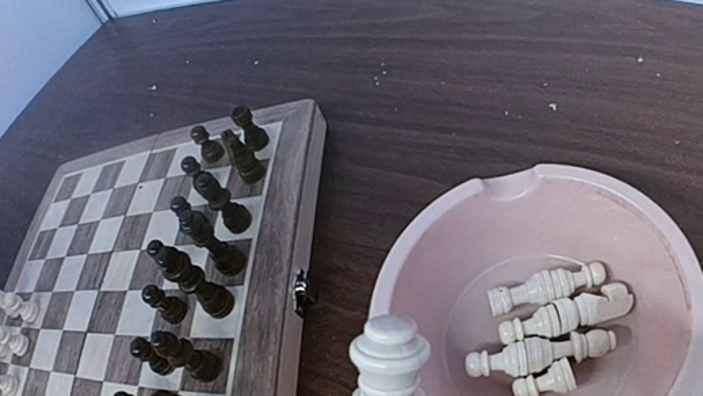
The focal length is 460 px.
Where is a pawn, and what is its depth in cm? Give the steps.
Location: (255, 134)
Edge pixels: (234, 108), (263, 148)
Size in pixels = √((263 - 234)² + (148 - 108)²) = 49 px
Actual size ≈ 3.3 cm
Distance from the camera = focal length · actual size / size in pixels = 460 · 3.3 / 49 = 31.0 cm
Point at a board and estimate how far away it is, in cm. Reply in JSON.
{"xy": [83, 263], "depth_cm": 28.4}
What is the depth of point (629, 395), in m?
0.158
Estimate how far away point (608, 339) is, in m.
0.179
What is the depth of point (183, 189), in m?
0.302
